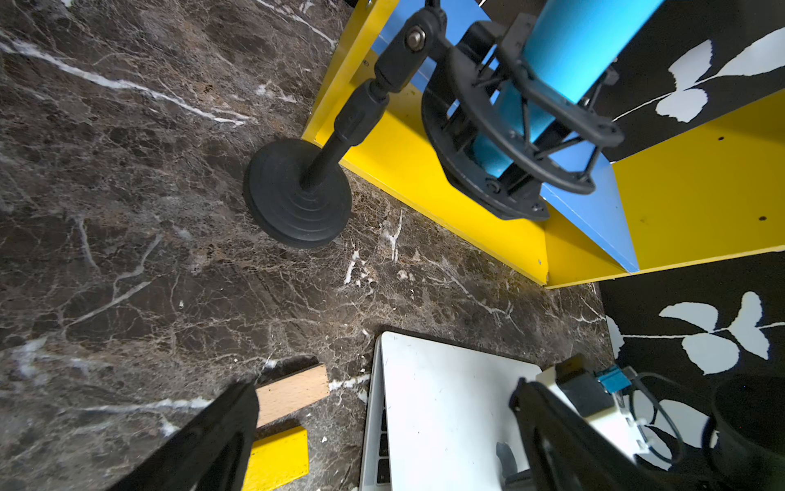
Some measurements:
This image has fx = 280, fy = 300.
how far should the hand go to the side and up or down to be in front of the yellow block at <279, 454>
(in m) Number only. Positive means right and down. -0.078, 0.137
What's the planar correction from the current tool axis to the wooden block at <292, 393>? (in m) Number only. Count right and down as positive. -0.074, 0.114
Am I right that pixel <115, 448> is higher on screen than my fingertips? no
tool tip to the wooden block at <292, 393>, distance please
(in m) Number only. 0.159
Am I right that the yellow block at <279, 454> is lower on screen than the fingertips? yes
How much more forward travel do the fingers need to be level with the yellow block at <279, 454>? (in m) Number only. 0.052
